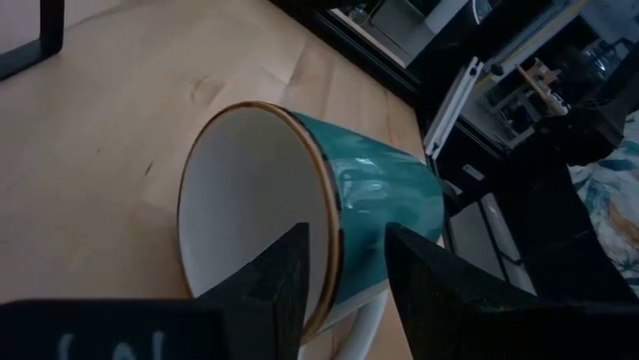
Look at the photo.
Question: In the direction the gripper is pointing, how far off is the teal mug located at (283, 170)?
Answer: That'd be 1.8 centimeters.

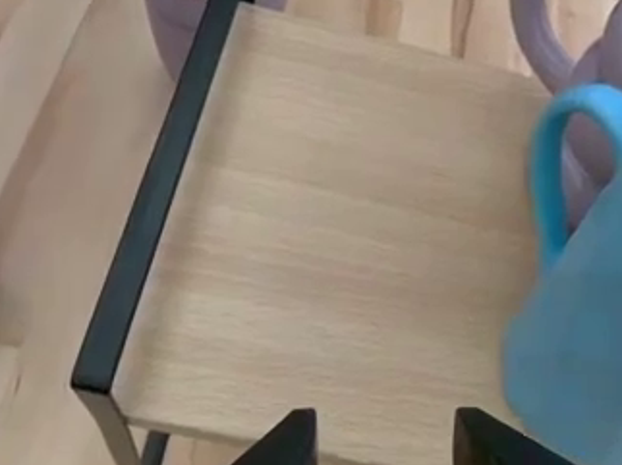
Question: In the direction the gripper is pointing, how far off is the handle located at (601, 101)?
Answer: That'd be 9.3 centimeters.

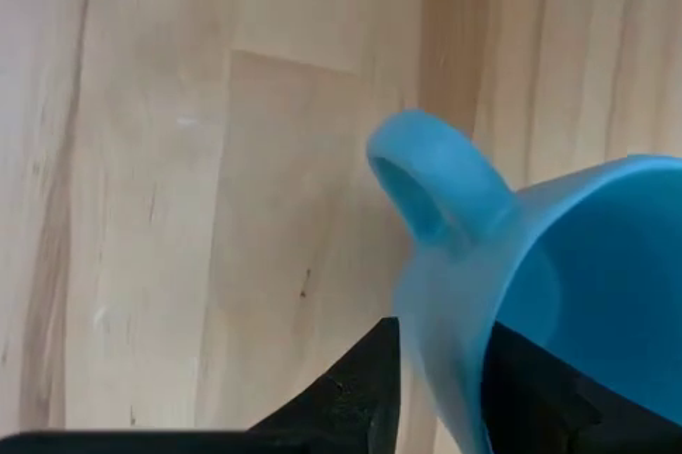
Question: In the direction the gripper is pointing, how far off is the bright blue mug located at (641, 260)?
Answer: That'd be 2.9 centimeters.

